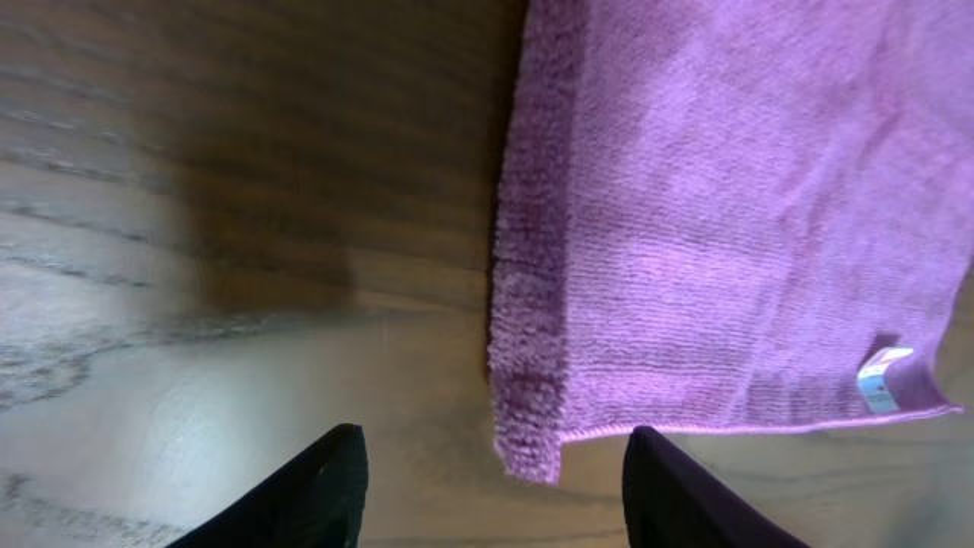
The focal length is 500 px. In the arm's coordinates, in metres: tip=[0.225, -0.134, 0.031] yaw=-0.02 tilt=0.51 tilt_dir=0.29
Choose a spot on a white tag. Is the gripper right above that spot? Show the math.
White tag: at (880, 401)
Where the gripper would land: (411, 357)
Gap right in the image ≈ 0.228 m
Gap up in the image ≈ -0.067 m
Image right, in the arm's axes = (cos(yaw), sin(yaw)) = (cos(-0.02), sin(-0.02)) = (1.000, -0.020)
Image up, in the arm's axes = (-sin(yaw), cos(yaw)) = (0.020, 1.000)
Move = gap right × image right + gap up × image up = 0.228 × (1.000, -0.020) + (-0.067) × (0.020, 1.000) = (0.227, -0.072) m
Goal = tip + move = (0.225, -0.134) + (0.227, -0.072) = (0.452, -0.206) m
Length of the move = √(0.227² + (-0.072)²) = 0.238 m
Lined up (within 0.02 m)? 0.238 ≥ 0.02, so no
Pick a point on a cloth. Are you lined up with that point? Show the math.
Cloth: at (735, 242)
Where the gripper would land: (411, 357)
Gap right in the image ≈ 0.117 m
Gap up in the image ≈ 0.020 m
Image right, in the arm's axes = (cos(yaw), sin(yaw)) = (cos(-0.02), sin(-0.02)) = (1.000, -0.020)
Image up, in the arm's axes = (-sin(yaw), cos(yaw)) = (0.020, 1.000)
Move = gap right × image right + gap up × image up = 0.117 × (1.000, -0.020) + 0.020 × (0.020, 1.000) = (0.117, 0.018) m
Goal = tip + move = (0.225, -0.134) + (0.117, 0.018) = (0.342, -0.116) m
Length of the move = √(0.117² + 0.018²) = 0.118 m
Lined up (within 0.02 m)? 0.118 ≥ 0.02, so no
